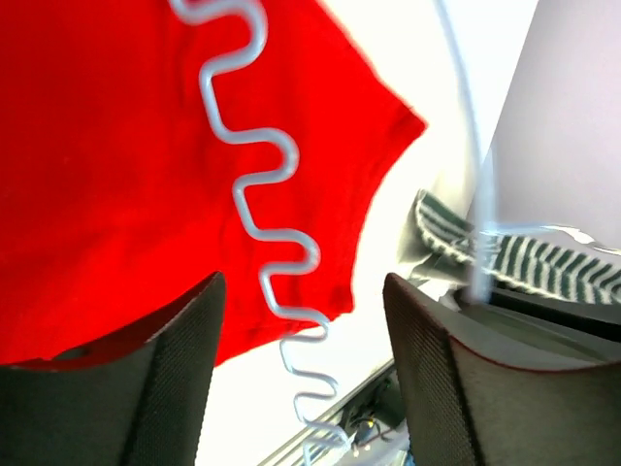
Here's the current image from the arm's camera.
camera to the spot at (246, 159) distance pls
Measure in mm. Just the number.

206

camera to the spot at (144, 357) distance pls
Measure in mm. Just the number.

76

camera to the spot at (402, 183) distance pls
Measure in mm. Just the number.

420

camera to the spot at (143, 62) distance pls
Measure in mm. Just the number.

151

